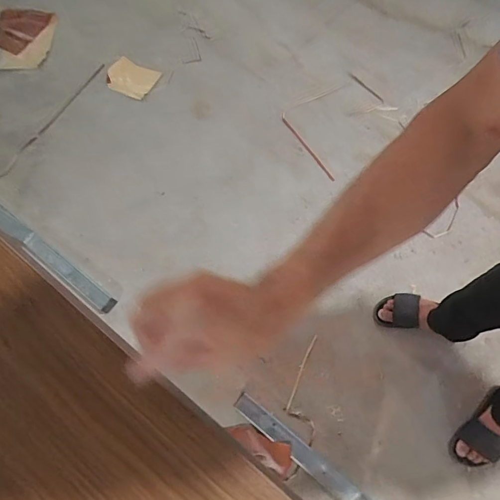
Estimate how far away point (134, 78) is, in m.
1.490
